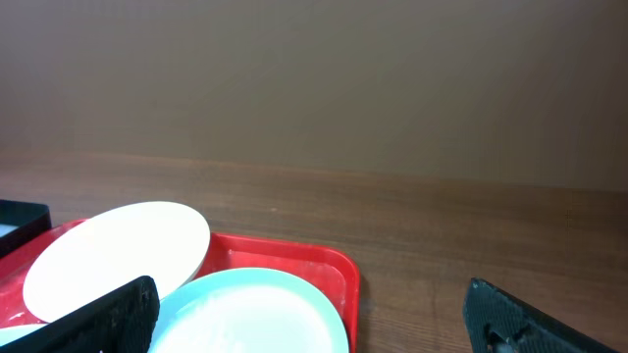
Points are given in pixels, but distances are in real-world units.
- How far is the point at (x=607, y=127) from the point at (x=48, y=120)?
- 1.104 m
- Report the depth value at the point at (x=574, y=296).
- 0.339 m
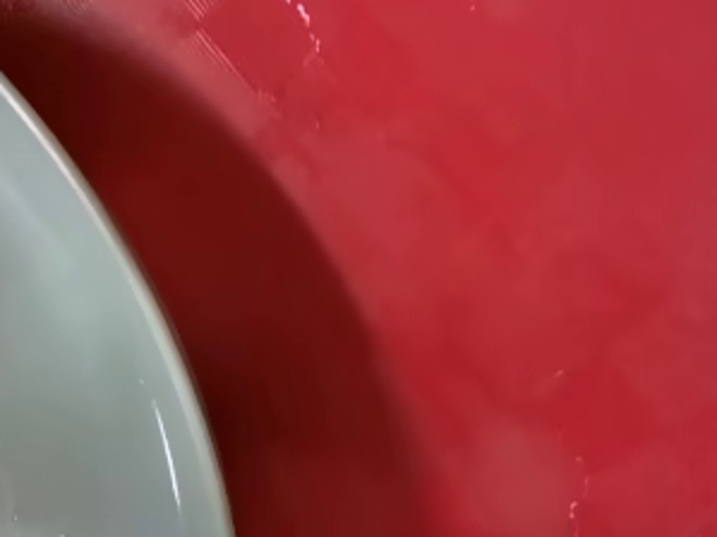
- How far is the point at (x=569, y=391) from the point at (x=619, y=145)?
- 0.030 m
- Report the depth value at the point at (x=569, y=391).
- 0.101 m
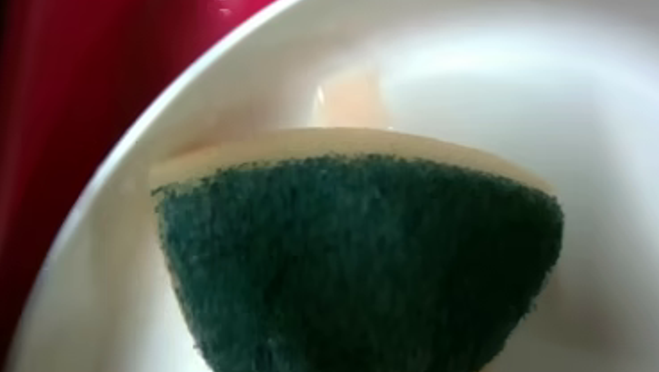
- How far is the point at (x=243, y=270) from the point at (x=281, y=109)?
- 0.036 m
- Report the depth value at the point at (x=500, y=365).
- 0.110 m
